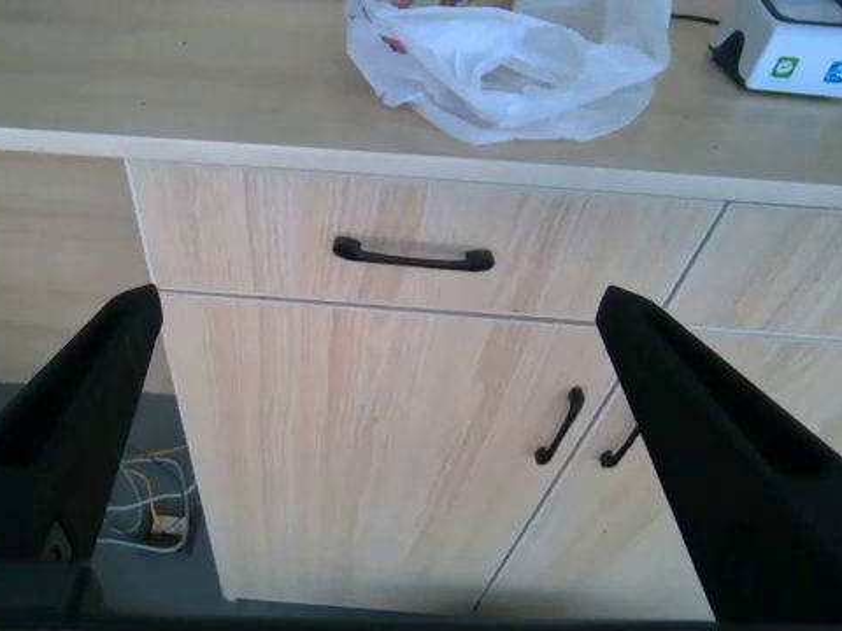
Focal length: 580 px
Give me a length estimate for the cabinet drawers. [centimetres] 43.9
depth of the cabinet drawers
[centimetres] 46.0
